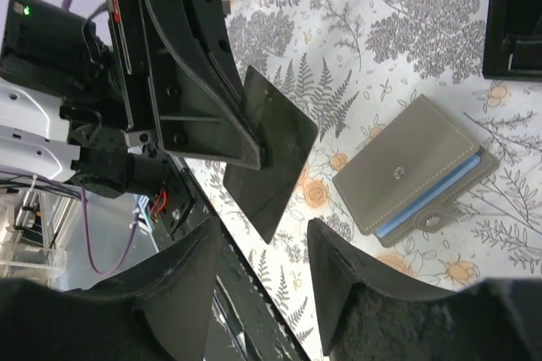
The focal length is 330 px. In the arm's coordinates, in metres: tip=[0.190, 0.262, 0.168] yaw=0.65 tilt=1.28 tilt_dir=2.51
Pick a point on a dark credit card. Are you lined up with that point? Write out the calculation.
Dark credit card: pixel (274, 169)
Going straight down, the gripper lands at: (402, 247)
Gap right in the image ~ 0.000 m
Gap up in the image ~ 0.029 m
Image right, in the arm's axes = (cos(yaw), sin(yaw)) = (cos(0.65), sin(0.65)) = (0.796, 0.605)
Image up, in the arm's axes = (-sin(yaw), cos(yaw)) = (-0.605, 0.796)
Move = gap right * image right + gap up * image up = 0.000 * (0.796, 0.605) + 0.029 * (-0.605, 0.796) = (-0.018, 0.023) m
Goal = tip + move = (0.190, 0.262) + (-0.018, 0.023) = (0.172, 0.285) m
Length of the move = sqrt((-0.018)**2 + 0.023**2) = 0.029 m
Lined up (within 0.02 m)? 0.029 >= 0.02, so no
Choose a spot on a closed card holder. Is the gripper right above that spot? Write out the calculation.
Closed card holder: pixel (406, 173)
Going straight down, the gripper lands at: (402, 247)
Gap right in the image ~ 0.019 m
Gap up in the image ~ 0.052 m
Image right, in the arm's axes = (cos(yaw), sin(yaw)) = (cos(0.65), sin(0.65)) = (0.796, 0.605)
Image up, in the arm's axes = (-sin(yaw), cos(yaw)) = (-0.605, 0.796)
Move = gap right * image right + gap up * image up = 0.019 * (0.796, 0.605) + 0.052 * (-0.605, 0.796) = (-0.016, 0.053) m
Goal = tip + move = (0.190, 0.262) + (-0.016, 0.053) = (0.174, 0.315) m
Length of the move = sqrt((-0.016)**2 + 0.053**2) = 0.055 m
Lined up (within 0.02 m)? 0.055 >= 0.02, so no
